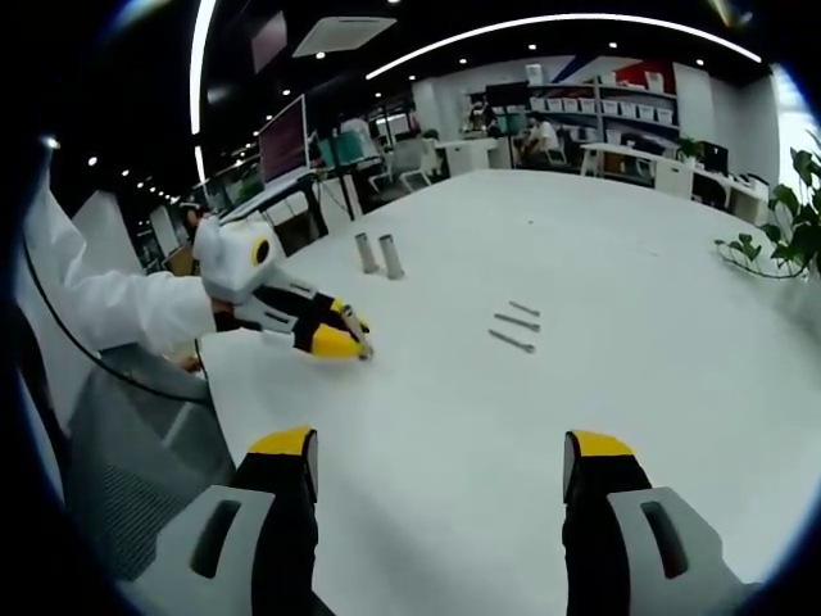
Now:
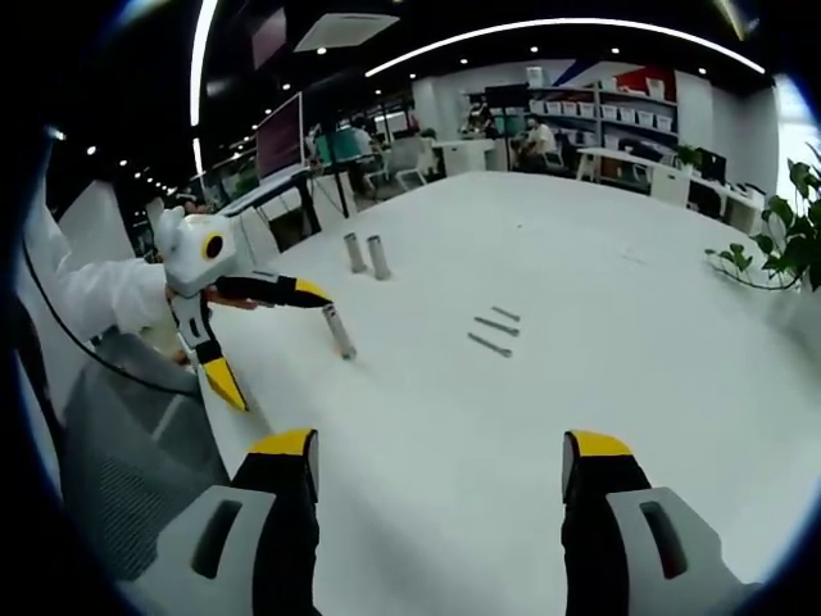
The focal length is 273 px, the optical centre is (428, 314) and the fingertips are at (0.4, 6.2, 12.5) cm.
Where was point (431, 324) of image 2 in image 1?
[449, 322]
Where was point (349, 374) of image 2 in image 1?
[365, 374]
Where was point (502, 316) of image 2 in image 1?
[522, 312]
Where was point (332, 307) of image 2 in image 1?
[349, 308]
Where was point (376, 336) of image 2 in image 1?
[393, 336]
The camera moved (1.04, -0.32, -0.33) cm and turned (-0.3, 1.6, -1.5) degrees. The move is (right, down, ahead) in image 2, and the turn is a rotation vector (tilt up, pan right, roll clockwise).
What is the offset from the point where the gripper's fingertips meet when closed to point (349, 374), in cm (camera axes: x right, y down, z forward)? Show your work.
In image 1: (365, 374)
Lens distortion: small
Corrected for the turn = (365, 374) rotated by (0.3, -1.6, 1.5) degrees = (355, 371)
Parallax in x = 355 - 349 = 6 px, too small to triangulate
Depth: about 26.4 cm
Right of the camera: about -8.1 cm
Down from the camera: about 6.0 cm
Offset = (right, down, depth) - fingertips = (-8.1, 6.0, 26.4) - (0.4, 6.2, 12.5) = (-8.5, -0.2, 13.9) cm
If I closed now, would that point be between the fingertips? no
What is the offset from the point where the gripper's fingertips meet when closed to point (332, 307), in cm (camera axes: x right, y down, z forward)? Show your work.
In image 1: (349, 308)
Lens distortion: small
Corrected for the turn = (349, 308) rotated by (0.3, -1.6, 1.5) degrees = (341, 304)
Parallax in x = 341 - 332 = 9 px, too small to triangulate
Depth: about 25.2 cm
Right of the camera: about -9.3 cm
Down from the camera: about -0.7 cm
Offset = (right, down, depth) - fingertips = (-9.3, -0.7, 25.2) - (0.4, 6.2, 12.5) = (-9.7, -6.9, 12.7) cm
If I closed now, would that point be between the fingertips? no
